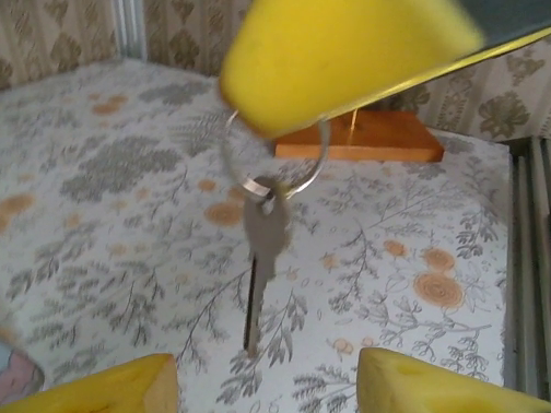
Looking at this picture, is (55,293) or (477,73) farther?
(477,73)

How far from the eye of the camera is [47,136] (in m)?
0.521

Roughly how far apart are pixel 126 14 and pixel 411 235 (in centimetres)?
69.0

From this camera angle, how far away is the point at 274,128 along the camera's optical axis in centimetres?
7.6

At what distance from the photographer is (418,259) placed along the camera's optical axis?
382 millimetres

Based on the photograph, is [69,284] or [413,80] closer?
[413,80]

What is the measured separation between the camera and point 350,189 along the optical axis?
0.472 metres

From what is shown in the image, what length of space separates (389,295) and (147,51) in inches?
28.58

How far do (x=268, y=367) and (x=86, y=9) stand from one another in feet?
2.397

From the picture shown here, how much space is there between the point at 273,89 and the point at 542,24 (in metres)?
0.041

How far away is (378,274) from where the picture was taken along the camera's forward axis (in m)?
0.361

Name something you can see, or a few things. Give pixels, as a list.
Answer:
- key ring (255, 187)

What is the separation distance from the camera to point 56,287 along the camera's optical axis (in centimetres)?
31.8

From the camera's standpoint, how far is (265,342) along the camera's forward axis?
29.3 cm

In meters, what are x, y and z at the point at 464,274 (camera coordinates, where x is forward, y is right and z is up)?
(0.370, 0.162, -0.059)

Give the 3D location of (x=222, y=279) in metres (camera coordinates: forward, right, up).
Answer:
(0.341, -0.043, -0.059)

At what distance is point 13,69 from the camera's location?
64.9 centimetres

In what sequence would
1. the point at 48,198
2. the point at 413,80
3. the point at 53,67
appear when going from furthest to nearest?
the point at 53,67
the point at 48,198
the point at 413,80
